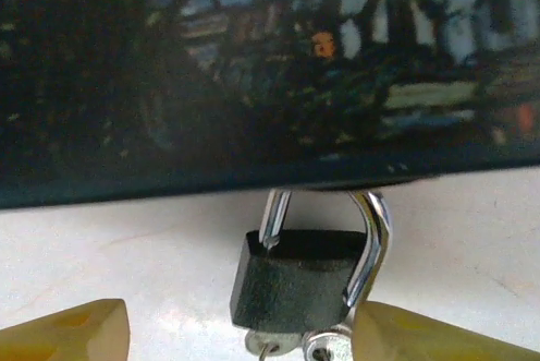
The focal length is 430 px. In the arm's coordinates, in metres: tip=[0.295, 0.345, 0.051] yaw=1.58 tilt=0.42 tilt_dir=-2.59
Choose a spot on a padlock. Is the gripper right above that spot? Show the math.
Padlock: pixel (294, 279)
Spot straight below the gripper: (251, 301)
Offset right in the picture: about 0.011 m
Offset up in the picture: about 0.007 m
Picture right, in the arm's axes = (cos(yaw), sin(yaw)) = (cos(1.58), sin(1.58)) = (-0.009, 1.000)
Picture up, in the arm's axes = (-sin(yaw), cos(yaw)) = (-1.000, -0.009)
Move = offset right * picture right + offset up * picture up = 0.011 * (-0.009, 1.000) + 0.007 * (-1.000, -0.009) = (-0.007, 0.011) m
Goal = tip + move = (0.295, 0.345) + (-0.007, 0.011) = (0.288, 0.356) m
Length of the move = sqrt((-0.007)^2 + 0.011^2) = 0.013 m
Lined up (within 0.02 m)? 0.013 < 0.02, so yes
